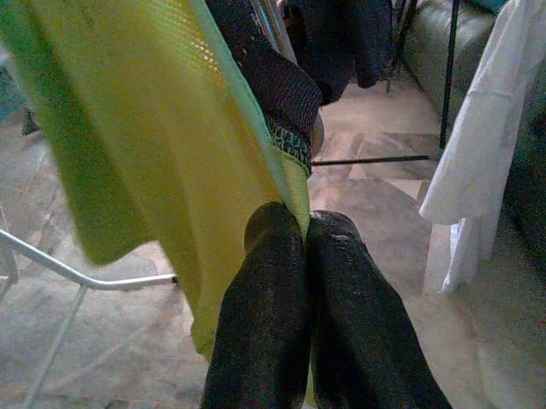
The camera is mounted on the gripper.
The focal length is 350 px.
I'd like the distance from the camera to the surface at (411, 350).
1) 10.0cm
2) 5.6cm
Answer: 2) 5.6cm
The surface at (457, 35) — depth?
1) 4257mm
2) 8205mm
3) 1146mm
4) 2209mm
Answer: 3) 1146mm
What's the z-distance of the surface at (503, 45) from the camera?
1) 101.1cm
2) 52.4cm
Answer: 2) 52.4cm
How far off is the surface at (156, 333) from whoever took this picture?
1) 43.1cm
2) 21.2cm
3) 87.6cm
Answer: 3) 87.6cm
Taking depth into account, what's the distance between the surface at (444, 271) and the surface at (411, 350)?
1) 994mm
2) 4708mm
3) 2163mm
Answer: 1) 994mm
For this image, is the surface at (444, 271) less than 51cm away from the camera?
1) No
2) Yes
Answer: 1) No
